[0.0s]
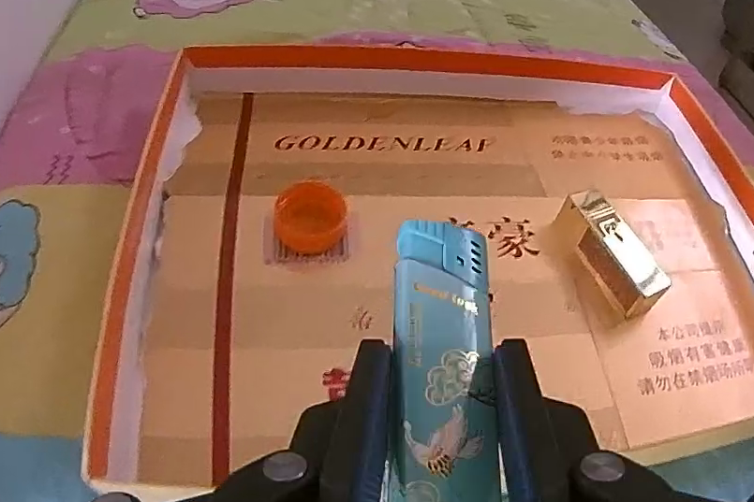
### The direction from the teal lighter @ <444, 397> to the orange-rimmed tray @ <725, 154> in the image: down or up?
up

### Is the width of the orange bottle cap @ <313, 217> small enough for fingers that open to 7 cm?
yes

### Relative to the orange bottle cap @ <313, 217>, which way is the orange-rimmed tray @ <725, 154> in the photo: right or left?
right

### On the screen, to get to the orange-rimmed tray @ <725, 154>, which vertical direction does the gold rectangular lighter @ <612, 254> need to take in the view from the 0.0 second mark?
up

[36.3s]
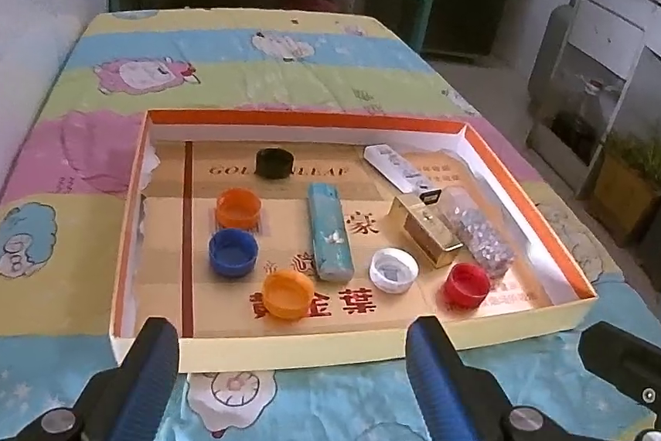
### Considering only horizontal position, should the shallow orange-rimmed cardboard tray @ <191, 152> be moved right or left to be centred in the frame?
right

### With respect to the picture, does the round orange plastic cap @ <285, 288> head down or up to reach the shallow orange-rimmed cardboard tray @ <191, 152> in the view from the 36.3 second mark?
up

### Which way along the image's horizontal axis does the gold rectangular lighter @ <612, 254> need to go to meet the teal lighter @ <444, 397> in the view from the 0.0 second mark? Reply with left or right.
left

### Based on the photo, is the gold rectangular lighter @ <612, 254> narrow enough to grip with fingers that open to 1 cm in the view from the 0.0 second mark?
no

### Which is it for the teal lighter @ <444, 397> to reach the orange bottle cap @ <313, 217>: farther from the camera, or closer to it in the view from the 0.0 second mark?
farther

